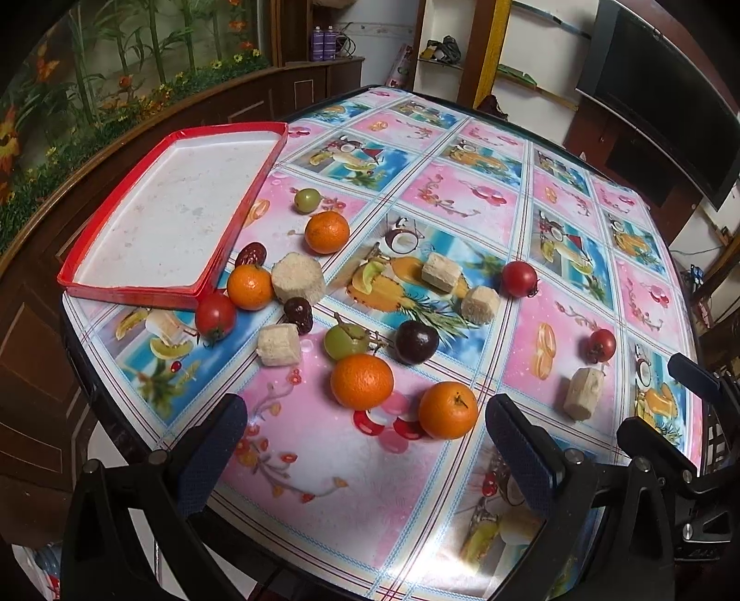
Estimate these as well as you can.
**The surface at column 295, row 207 to the surface at column 506, row 322, how far?
(1) 5 cm
(2) 11 cm
(3) 22 cm
(4) 3 cm**
3

**What distance separates the surface at column 557, row 334 from the camera?
(1) 20 cm
(2) 30 cm**
1

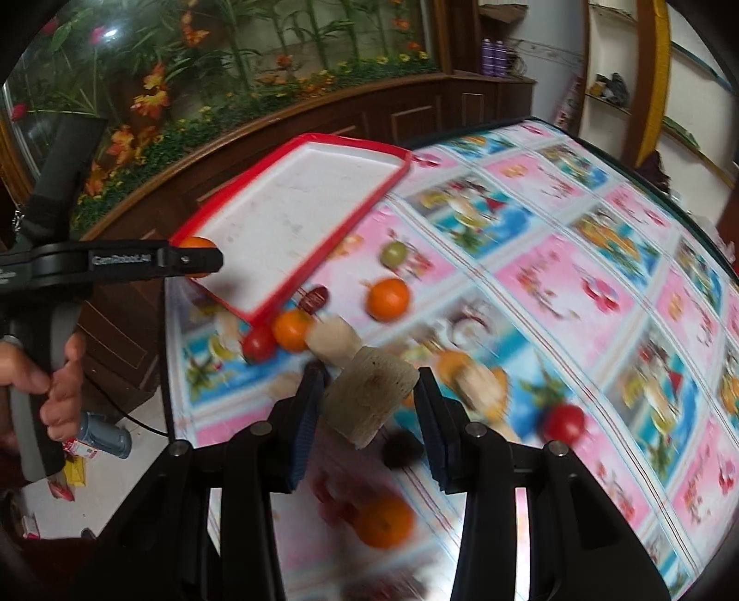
**The surface at column 256, row 139 to the surface at column 341, row 102, how far?
(1) 109 cm
(2) 61 cm
(3) 34 cm**
3

**What distance separates the surface at column 349, row 536 from the camera?
(1) 28 cm
(2) 14 cm**
2

